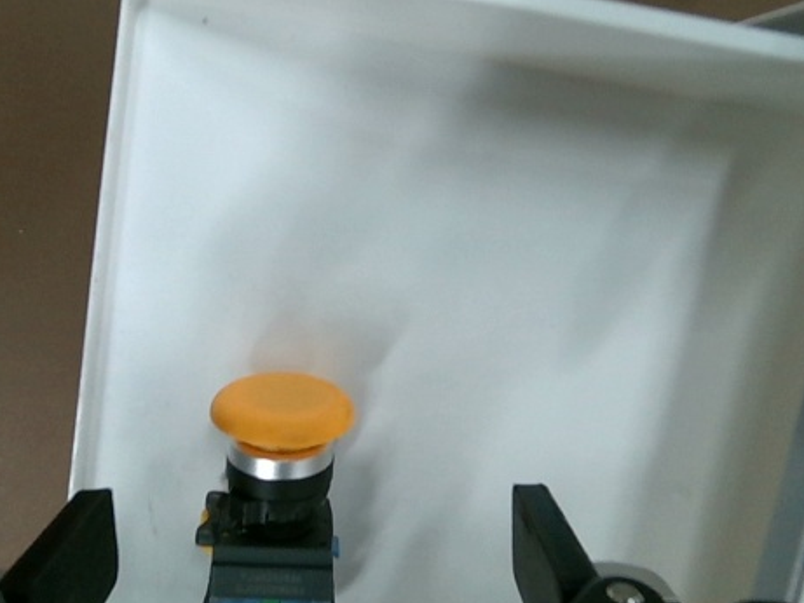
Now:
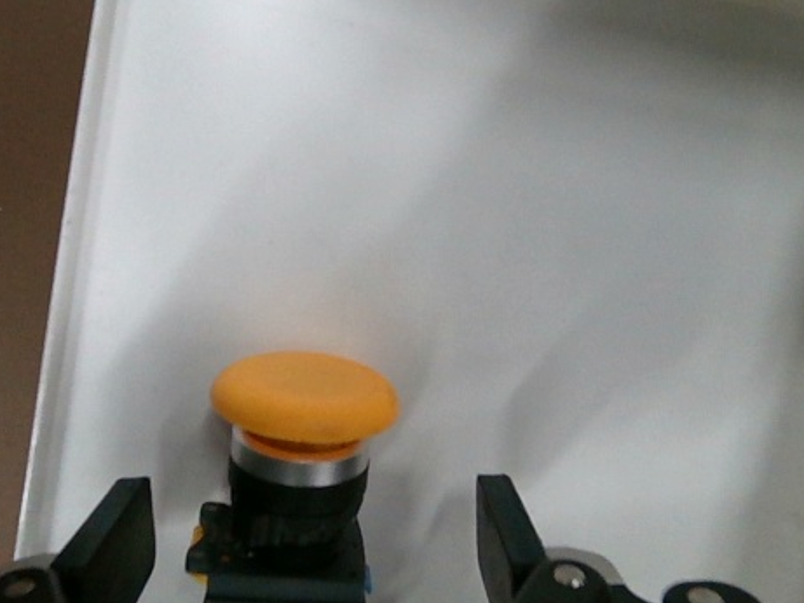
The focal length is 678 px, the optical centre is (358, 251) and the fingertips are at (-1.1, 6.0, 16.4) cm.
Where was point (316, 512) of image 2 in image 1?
[293, 498]
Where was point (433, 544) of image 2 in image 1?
[392, 517]
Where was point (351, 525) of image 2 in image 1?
[321, 506]
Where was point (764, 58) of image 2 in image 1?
[646, 123]
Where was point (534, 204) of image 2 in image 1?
[463, 246]
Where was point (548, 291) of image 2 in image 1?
[477, 311]
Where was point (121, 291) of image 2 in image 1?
[139, 329]
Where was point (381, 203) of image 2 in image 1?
[340, 252]
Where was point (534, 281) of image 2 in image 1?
[465, 304]
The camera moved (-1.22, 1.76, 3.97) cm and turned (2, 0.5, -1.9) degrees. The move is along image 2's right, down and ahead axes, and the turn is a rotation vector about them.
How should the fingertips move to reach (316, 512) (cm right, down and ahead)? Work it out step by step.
Match in image 1: (293, 498)
Lens distortion: small
Corrected for the turn = (293, 498) rotated by (-2, -0.5, 1.9) degrees = (277, 523)
Shift in x = 277 - 316 = -39 px
Pixels from centre = 277 - 358 = -81 px
Depth = (focal length * move right - pixels from centre * move ahead) / shift = (678 * (-1.22) - (-81) * 3.97) / (-39) = (-827.16 - (-321.57)) / (-39) = -505.59 / (-39) = 13.0 cm
Right of the camera = (x - centre x) * depth / focal length = (316 - 358) * 13.0 / 678 = -0.8 cm
Down from the camera = (y - centre y) * depth / focal length = (512 - 251) * 13.0 / 678 = 5.0 cm
From the fingertips = (right, down, depth) - fingertips = (-0.8, 5.0, 13.0) - (-1.1, 6.0, 16.4) = (0.3, -1.0, -3.4) cm
Would closing now pinch that exact spot? maybe
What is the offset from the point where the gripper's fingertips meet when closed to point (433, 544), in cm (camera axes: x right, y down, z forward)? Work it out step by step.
Match in image 1: (392, 517)
Lens distortion: small
Corrected for the turn = (392, 517) rotated by (-2, -0.5, 1.9) degrees = (377, 546)
Shift in x = 377 - 433 = -56 px
Pixels from centre = 377 - 358 = 19 px
Depth = (focal length * move right - pixels from centre * move ahead) / shift = (678 * (-1.22) - 19 * 3.97) / (-56) = (-827.16 - 75.43) / (-56) = -902.59 / (-56) = 16.1 cm
Right of the camera = (x - centre x) * depth / focal length = (433 - 358) * 16.1 / 678 = 1.8 cm
Down from the camera = (y - centre y) * depth / focal length = (544 - 251) * 16.1 / 678 = 7.0 cm
From the fingertips = (right, down, depth) - fingertips = (1.8, 7.0, 16.1) - (-1.1, 6.0, 16.4) = (2.9, 1.0, -0.3) cm
Would closing now pinch that exact spot? maybe
